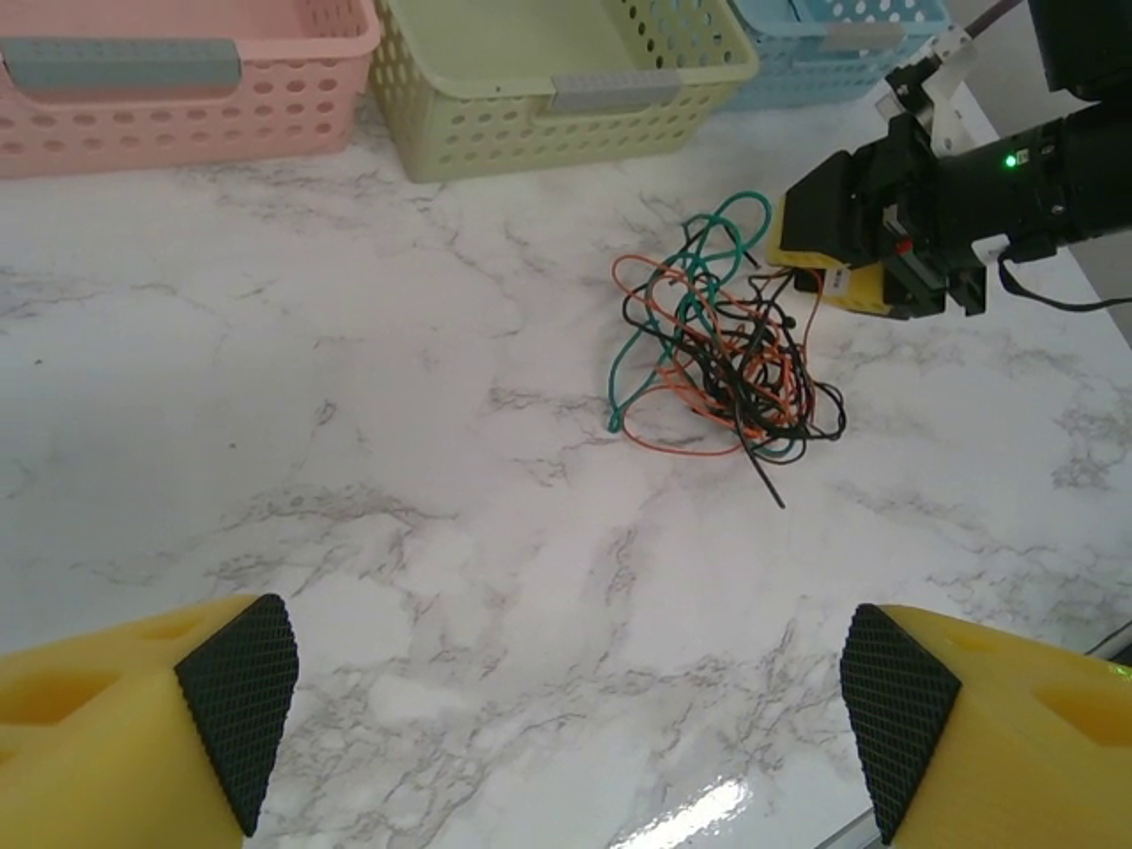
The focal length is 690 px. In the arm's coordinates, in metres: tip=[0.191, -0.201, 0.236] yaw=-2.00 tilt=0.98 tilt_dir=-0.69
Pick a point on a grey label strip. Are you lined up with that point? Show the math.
Grey label strip: pixel (41, 62)
Spot straight below the gripper: (379, 696)
Offset right in the picture ≈ -0.159 m
Offset up in the picture ≈ 0.210 m
Picture right, in the arm's axes = (cos(yaw), sin(yaw)) = (cos(-2.00), sin(-2.00)) = (-0.416, -0.909)
Picture up, in the arm's axes = (-sin(yaw), cos(yaw)) = (0.909, -0.416)
Move = offset right · picture right + offset up · picture up = -0.159 · (-0.416, -0.909) + 0.210 · (0.909, -0.416) = (0.257, 0.057) m
Goal = tip + move = (0.191, -0.201) + (0.257, 0.057) = (0.448, -0.144) m
Distance to move = √(0.257² + 0.057²) = 0.263 m
Lined up (within 0.02 m)? 0.263 ≥ 0.02, so no
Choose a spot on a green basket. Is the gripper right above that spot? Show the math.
Green basket: pixel (489, 87)
Spot straight below the gripper: (379, 696)
Offset right in the picture ≈ 0.007 m
Offset up in the picture ≈ 0.265 m
Picture right, in the arm's axes = (cos(yaw), sin(yaw)) = (cos(-2.00), sin(-2.00)) = (-0.416, -0.909)
Picture up, in the arm's axes = (-sin(yaw), cos(yaw)) = (0.909, -0.416)
Move = offset right · picture right + offset up · picture up = 0.007 · (-0.416, -0.909) + 0.265 · (0.909, -0.416) = (0.238, -0.117) m
Goal = tip + move = (0.191, -0.201) + (0.238, -0.117) = (0.429, -0.318) m
Distance to move = √(0.238² + (-0.117)²) = 0.265 m
Lined up (within 0.02 m)? 0.265 ≥ 0.02, so no
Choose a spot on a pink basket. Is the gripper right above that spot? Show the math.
Pink basket: pixel (112, 84)
Spot straight below the gripper: (379, 696)
Offset right in the picture ≈ -0.140 m
Offset up in the picture ≈ 0.216 m
Picture right, in the arm's axes = (cos(yaw), sin(yaw)) = (cos(-2.00), sin(-2.00)) = (-0.416, -0.909)
Picture up, in the arm's axes = (-sin(yaw), cos(yaw)) = (0.909, -0.416)
Move = offset right · picture right + offset up · picture up = -0.140 · (-0.416, -0.909) + 0.216 · (0.909, -0.416) = (0.255, 0.037) m
Goal = tip + move = (0.191, -0.201) + (0.255, 0.037) = (0.446, -0.164) m
Distance to move = √(0.255² + 0.037²) = 0.258 m
Lined up (within 0.02 m)? 0.258 ≥ 0.02, so no
